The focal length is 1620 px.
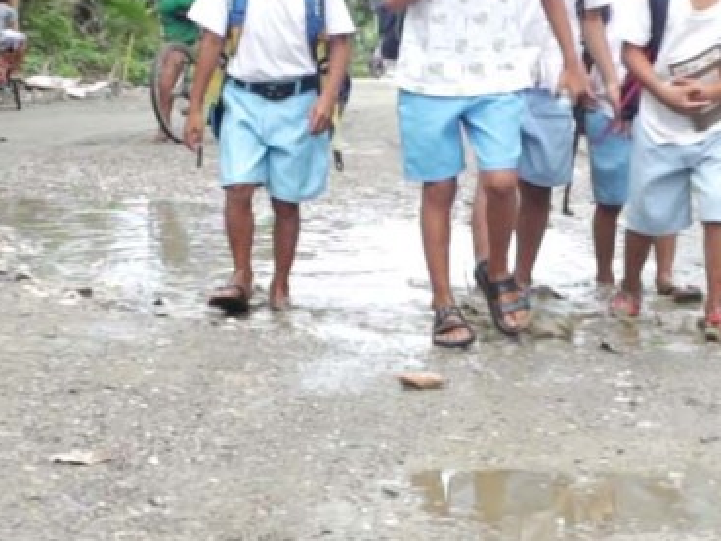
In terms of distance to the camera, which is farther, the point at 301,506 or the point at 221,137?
the point at 221,137

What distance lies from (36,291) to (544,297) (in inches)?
68.8

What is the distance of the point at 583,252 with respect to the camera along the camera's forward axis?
6867 mm

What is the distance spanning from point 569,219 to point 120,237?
2199mm

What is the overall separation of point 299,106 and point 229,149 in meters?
0.27

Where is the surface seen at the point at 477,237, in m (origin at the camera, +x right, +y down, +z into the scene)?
(0.37, -0.11, 5.13)

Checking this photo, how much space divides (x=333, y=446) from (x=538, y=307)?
5.84 ft

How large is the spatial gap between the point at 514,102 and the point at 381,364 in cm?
93

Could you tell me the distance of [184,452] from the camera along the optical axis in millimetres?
3721

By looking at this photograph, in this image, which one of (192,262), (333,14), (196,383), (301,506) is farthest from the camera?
(192,262)

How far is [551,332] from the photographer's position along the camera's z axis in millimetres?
5051

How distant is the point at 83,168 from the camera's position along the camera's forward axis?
31.7 feet

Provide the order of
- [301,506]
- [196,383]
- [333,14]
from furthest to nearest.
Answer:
[333,14] > [196,383] > [301,506]

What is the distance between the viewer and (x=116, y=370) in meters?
4.41

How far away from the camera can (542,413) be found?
4.13 meters

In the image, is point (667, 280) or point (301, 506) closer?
point (301, 506)

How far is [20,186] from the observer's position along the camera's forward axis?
8772 millimetres

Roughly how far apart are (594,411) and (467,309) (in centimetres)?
122

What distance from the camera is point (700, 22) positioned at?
16.6ft

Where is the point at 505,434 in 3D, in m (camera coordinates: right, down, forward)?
(0.35, 0.40, 3.93)

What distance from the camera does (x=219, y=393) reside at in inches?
166

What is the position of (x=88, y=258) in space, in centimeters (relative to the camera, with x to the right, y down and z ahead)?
(-106, -5, 637)

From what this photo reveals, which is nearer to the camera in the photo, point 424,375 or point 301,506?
point 301,506
